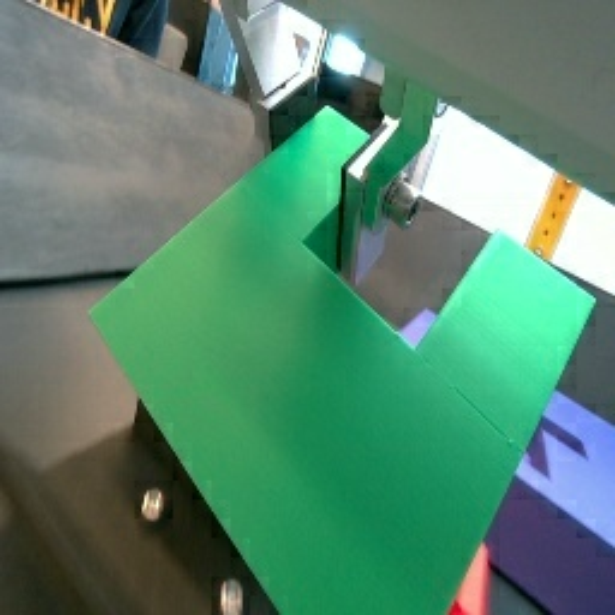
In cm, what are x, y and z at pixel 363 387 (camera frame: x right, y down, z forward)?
(1.6, 1.5, 9.2)

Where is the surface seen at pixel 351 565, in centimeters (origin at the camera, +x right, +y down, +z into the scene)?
(1.1, 4.0, 7.7)

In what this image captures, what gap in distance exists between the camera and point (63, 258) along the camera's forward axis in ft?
1.015

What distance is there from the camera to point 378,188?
113 millimetres

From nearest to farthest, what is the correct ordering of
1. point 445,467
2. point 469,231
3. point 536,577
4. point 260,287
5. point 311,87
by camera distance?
point 445,467
point 260,287
point 311,87
point 536,577
point 469,231

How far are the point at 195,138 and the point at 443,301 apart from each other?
1.250ft

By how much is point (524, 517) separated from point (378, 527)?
208 mm

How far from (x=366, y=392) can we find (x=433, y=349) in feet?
0.066

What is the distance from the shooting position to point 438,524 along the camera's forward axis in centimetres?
7.9

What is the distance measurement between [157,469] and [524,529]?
0.224 metres

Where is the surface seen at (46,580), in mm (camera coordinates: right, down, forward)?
(-100, 81, 147)

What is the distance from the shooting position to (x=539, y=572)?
23.2 centimetres

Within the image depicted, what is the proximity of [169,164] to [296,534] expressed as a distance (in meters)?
0.424

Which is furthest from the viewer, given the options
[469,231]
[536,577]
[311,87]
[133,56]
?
[469,231]

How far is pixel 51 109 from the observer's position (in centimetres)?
33.5

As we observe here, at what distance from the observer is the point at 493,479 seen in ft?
0.271

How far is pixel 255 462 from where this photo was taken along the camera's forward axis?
0.283 feet

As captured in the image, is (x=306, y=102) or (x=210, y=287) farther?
(x=306, y=102)

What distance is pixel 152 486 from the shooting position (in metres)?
0.189

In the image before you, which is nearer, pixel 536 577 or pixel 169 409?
pixel 169 409

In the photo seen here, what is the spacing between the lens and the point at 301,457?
0.086 m

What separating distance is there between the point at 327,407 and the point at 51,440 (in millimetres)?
177

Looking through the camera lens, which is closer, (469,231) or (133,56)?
(133,56)
